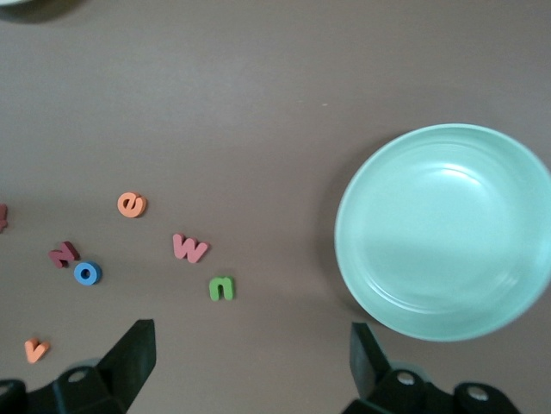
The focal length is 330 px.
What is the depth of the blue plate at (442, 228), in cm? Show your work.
Actual span: about 19.9 cm
Edges: (442, 125), (442, 340)
Apparent span = 340 - 125 = 215 px
Depth = focal length * actual span / apparent span = 330 * 19.9 / 215 = 30.5 cm
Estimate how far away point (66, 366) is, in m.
0.373
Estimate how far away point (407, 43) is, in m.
0.303
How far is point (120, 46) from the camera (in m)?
0.323
